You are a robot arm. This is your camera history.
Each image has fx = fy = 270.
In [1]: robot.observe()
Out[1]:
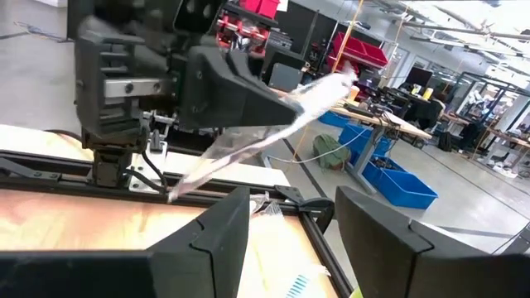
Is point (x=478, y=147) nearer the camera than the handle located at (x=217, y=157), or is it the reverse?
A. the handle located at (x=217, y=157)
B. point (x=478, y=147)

A

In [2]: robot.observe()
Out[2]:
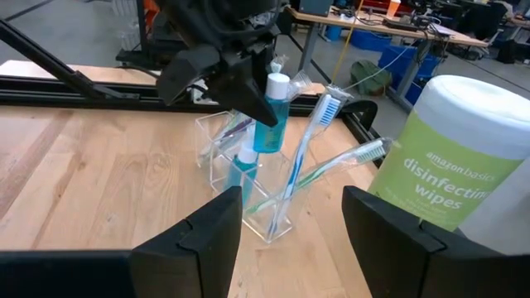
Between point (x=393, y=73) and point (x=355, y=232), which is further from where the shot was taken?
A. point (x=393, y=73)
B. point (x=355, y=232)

A

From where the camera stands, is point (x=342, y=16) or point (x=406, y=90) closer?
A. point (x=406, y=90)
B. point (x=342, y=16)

B

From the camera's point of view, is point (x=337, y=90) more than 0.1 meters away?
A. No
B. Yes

B

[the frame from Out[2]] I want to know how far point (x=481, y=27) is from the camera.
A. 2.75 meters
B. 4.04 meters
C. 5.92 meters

B

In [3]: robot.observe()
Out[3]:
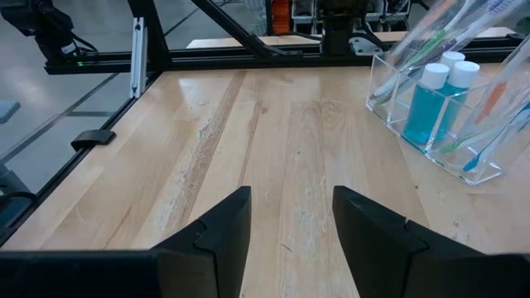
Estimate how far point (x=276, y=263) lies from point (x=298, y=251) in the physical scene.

0.02 meters

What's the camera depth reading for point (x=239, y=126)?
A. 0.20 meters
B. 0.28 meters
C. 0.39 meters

C

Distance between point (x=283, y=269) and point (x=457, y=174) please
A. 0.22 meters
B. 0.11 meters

A

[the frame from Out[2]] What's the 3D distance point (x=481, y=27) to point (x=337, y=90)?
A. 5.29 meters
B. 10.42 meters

A

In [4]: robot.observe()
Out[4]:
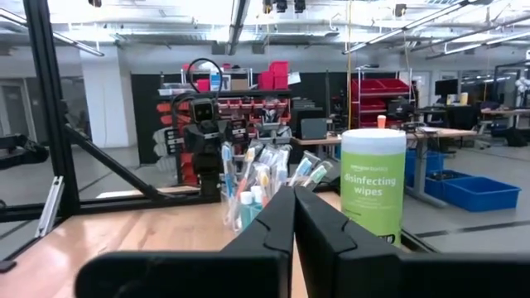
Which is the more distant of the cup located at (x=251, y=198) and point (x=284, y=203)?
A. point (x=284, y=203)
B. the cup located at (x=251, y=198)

B

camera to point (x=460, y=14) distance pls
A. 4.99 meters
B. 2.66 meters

A

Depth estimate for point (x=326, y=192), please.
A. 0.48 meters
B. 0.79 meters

B

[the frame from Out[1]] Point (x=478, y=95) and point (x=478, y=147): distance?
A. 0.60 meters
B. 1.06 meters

B

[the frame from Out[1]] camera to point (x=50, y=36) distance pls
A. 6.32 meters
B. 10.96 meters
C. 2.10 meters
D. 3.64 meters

D

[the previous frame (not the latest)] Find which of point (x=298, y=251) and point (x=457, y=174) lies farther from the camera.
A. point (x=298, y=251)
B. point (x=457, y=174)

B

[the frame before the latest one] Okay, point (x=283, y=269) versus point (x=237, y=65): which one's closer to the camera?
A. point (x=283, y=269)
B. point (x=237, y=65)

A

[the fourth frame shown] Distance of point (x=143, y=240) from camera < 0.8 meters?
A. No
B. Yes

B

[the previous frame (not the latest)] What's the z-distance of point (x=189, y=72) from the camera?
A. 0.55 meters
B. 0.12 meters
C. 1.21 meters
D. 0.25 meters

A

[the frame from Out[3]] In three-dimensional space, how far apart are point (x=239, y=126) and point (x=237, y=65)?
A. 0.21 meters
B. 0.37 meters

A

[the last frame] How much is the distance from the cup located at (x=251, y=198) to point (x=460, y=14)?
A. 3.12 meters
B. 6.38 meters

B

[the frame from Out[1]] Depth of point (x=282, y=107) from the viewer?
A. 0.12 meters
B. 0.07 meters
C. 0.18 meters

C

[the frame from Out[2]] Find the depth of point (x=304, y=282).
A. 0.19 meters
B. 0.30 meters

B

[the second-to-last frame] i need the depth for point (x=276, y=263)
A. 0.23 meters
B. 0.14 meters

A

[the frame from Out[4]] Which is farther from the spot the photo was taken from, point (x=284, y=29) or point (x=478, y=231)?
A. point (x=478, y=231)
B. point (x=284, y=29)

B

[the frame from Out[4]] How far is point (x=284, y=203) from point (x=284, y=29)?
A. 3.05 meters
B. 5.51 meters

B

